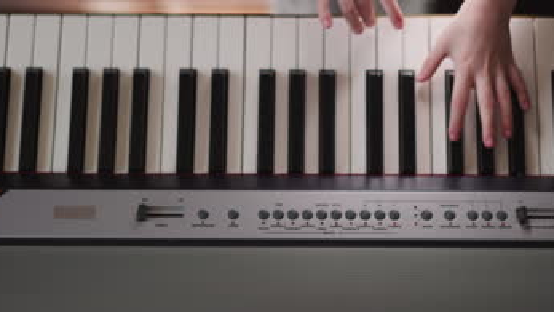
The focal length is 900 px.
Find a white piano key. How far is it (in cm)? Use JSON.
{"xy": [173, 85], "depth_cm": 81.5}
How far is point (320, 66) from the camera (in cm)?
81.9
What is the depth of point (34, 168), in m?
0.806
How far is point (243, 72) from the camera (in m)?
0.816
